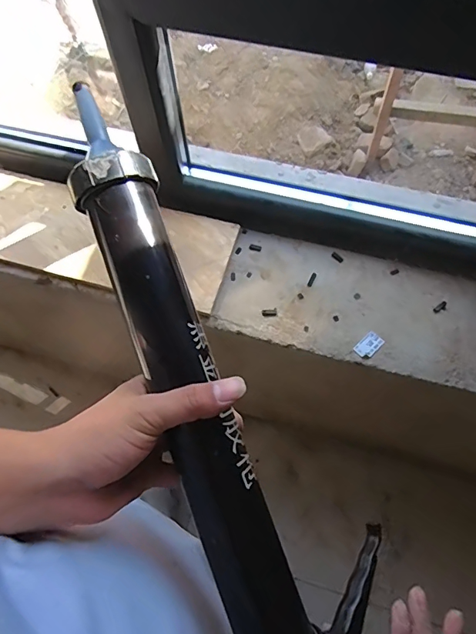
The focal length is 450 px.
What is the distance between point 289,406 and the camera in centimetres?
133.1

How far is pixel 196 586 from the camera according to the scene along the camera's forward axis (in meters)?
0.358

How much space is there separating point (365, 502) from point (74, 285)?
3.549 feet

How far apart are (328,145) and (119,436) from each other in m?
2.116

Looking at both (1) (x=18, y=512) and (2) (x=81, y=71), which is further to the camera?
(2) (x=81, y=71)

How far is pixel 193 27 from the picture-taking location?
1.770 ft

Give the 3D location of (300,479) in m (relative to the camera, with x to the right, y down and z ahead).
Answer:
(0.191, 0.495, 1.355)

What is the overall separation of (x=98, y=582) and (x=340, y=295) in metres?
0.608

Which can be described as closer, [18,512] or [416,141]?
[18,512]

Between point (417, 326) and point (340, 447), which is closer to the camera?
point (417, 326)

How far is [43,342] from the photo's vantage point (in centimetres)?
176.1

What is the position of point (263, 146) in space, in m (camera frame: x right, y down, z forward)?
(0.120, -0.820, 2.142)

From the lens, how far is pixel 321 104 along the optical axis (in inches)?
85.56

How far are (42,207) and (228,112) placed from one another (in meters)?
1.594

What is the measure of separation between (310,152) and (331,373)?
1.232 meters

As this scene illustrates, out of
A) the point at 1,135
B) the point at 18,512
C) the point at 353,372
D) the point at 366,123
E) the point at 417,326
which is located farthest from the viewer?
the point at 366,123

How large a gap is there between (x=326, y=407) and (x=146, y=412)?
1138 mm

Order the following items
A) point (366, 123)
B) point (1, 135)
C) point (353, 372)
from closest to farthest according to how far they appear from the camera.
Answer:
1. point (1, 135)
2. point (353, 372)
3. point (366, 123)

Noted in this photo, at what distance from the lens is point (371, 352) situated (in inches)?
29.17

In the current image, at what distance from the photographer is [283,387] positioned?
130.9 centimetres

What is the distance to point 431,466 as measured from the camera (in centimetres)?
135.2

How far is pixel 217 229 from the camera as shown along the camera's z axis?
83.3cm

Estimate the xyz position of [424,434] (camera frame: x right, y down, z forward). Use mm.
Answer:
(561, 355, 1346)
